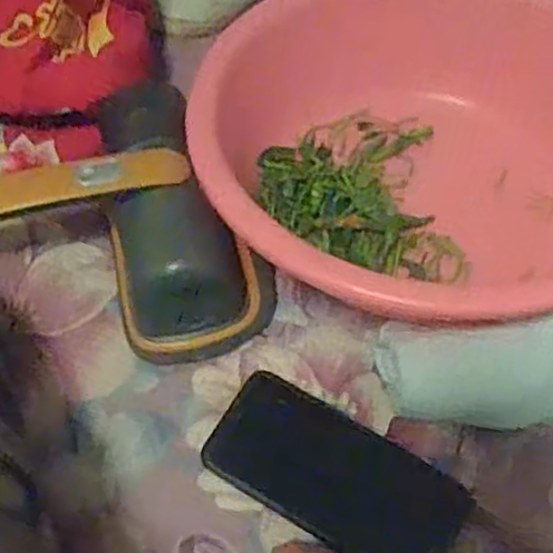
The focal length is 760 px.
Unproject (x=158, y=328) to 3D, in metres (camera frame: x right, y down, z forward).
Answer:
(-0.081, 0.036, 0.523)

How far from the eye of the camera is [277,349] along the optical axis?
21.40 inches

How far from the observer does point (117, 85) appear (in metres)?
0.609

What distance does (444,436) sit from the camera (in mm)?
525

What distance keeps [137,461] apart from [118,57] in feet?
1.034

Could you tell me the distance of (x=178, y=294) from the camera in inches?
20.58

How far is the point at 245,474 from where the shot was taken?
0.499m

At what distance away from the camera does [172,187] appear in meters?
0.522

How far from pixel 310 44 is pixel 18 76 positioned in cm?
22.5

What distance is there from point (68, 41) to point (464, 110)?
1.044 feet

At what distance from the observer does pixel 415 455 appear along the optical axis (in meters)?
0.519

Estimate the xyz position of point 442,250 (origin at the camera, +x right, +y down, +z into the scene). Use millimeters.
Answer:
(126, -20, 584)

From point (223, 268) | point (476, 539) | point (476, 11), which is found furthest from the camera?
point (476, 11)

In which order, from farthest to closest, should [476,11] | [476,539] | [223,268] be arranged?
[476,11]
[223,268]
[476,539]

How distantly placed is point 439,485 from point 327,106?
32.2 centimetres

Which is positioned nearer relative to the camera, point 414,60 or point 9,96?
point 9,96

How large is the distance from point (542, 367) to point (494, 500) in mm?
94

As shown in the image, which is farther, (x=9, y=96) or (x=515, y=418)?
(x=9, y=96)

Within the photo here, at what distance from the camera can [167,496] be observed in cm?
48.7

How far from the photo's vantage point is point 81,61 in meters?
0.582

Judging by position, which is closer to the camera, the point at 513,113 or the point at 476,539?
the point at 476,539

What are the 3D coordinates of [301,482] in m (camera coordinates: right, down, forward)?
(0.017, 0.138, 0.504)

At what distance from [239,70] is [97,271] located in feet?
0.614
